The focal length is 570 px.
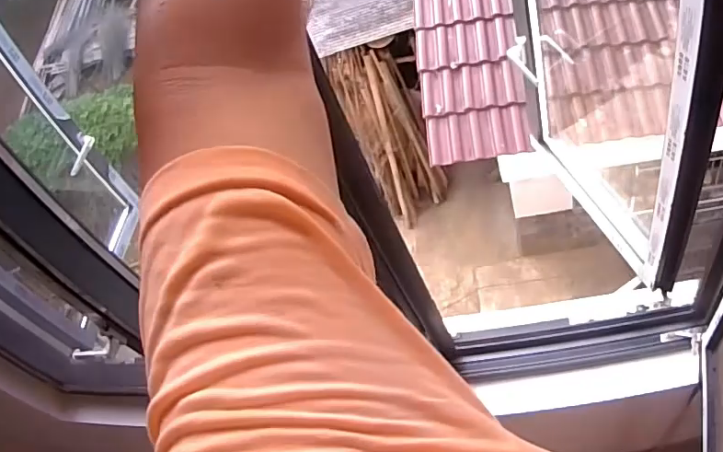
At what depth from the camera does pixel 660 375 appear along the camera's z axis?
1.104 metres

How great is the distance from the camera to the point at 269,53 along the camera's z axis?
0.247 meters

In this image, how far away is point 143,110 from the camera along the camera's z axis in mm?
233

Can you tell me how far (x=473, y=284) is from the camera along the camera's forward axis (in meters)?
7.273

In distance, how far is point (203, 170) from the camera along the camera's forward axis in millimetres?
208

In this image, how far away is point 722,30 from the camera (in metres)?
0.593
